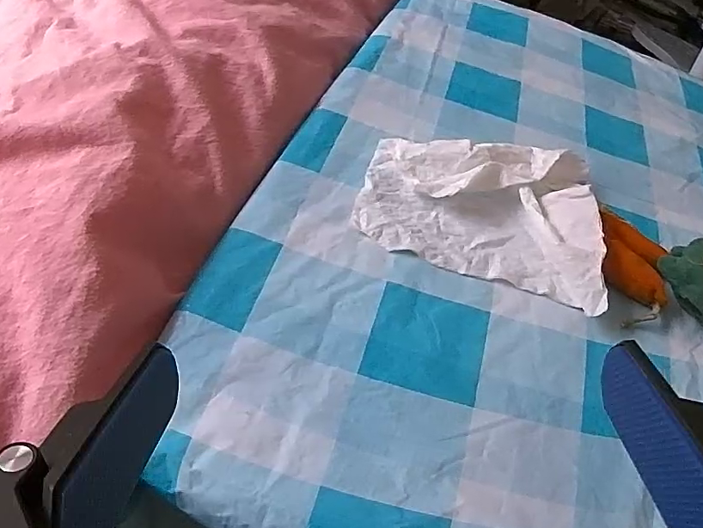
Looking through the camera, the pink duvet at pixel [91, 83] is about 26.2 centimeters away.
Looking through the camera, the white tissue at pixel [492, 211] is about 30.8 centimeters away.
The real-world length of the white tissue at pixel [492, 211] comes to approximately 14.1 centimeters.
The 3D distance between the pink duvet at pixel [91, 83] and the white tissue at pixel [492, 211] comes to 24.5 centimeters.
